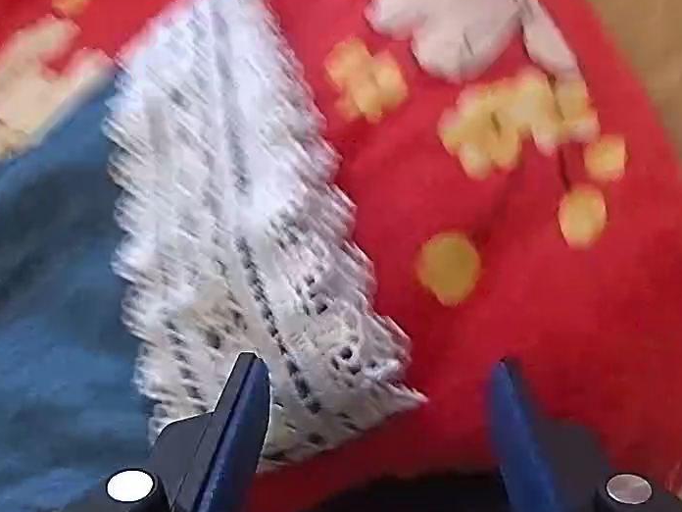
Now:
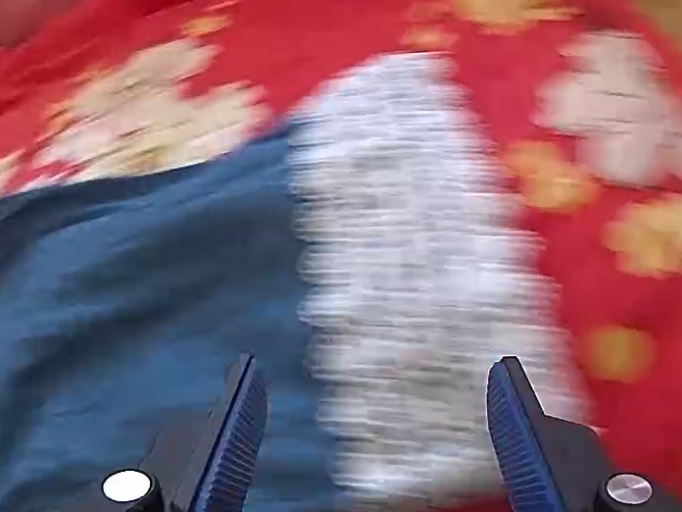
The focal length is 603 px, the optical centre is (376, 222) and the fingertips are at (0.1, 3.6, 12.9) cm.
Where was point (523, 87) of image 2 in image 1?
out of view
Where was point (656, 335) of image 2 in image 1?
[488, 240]
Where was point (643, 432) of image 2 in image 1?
[482, 359]
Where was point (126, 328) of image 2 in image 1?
out of view
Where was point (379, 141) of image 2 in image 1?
[186, 76]
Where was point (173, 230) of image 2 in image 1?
[7, 209]
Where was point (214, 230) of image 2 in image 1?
[38, 202]
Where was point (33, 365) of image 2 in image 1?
out of view
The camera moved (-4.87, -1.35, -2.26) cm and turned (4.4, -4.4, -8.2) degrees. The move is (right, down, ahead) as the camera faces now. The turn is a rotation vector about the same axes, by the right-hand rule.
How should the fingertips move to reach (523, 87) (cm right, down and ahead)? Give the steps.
In image 1: out of view, so can't triangulate
Depth by eye ~ 27.1 cm
Right of the camera ~ 6.9 cm
Down from the camera ~ -6.3 cm
Offset = (right, down, depth) - fingertips = (6.9, -6.3, 27.1) - (0.1, 3.6, 12.9) = (6.8, -9.9, 14.2) cm
Between the fingers? no
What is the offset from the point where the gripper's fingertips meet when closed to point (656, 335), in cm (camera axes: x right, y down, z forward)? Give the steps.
In image 1: (488, 240)
Lens distortion: too large to triangulate
Depth by eye ~ 17.3 cm
Right of the camera ~ 8.8 cm
Down from the camera ~ 3.6 cm
Offset = (right, down, depth) - fingertips = (8.8, 3.6, 17.3) - (0.1, 3.6, 12.9) = (8.7, 0.0, 4.4) cm
Between the fingers? no
